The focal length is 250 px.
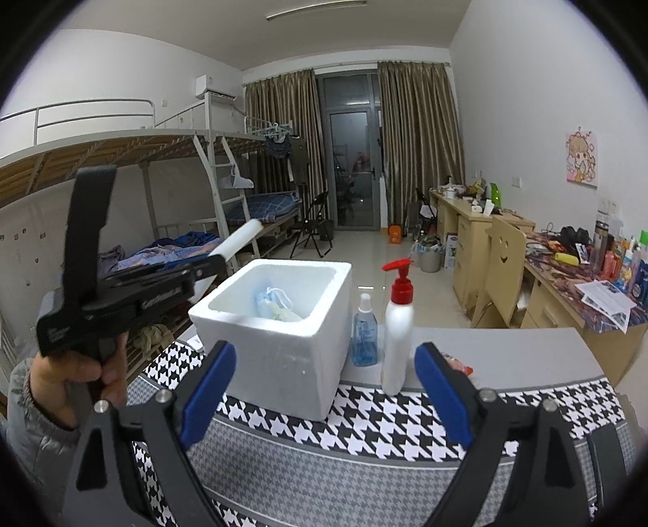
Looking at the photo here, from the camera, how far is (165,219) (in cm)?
230.4

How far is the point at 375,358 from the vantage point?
389 millimetres

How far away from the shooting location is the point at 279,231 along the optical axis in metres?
3.317

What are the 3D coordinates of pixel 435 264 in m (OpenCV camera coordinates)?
(1.127, -0.125, 2.342)

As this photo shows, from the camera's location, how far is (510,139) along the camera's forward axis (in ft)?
4.793

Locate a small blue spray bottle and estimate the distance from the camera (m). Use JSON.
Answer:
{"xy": [365, 337], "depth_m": 0.371}

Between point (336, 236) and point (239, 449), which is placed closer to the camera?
point (239, 449)

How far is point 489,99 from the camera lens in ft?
5.334

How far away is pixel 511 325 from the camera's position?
2.828 feet

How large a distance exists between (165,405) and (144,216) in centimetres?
272.5

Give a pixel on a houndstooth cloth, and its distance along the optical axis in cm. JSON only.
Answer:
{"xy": [365, 422], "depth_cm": 29.2}

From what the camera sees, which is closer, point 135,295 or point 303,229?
point 135,295

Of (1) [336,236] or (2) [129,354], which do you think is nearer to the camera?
(2) [129,354]

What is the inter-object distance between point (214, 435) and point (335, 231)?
388.3cm

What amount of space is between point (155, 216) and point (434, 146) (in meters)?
3.691

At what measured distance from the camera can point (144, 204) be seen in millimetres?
1993

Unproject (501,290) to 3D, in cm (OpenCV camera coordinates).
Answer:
(82.4, 6.5, 94.1)

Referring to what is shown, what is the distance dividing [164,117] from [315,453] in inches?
127.53

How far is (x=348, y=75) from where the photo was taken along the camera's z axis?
2.933 metres

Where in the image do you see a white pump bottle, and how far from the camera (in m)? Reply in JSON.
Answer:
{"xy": [399, 337], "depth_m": 0.284}

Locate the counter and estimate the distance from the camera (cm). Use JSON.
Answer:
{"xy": [506, 357], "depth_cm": 34.6}

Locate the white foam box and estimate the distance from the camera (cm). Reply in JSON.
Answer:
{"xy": [284, 353], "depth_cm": 24.6}
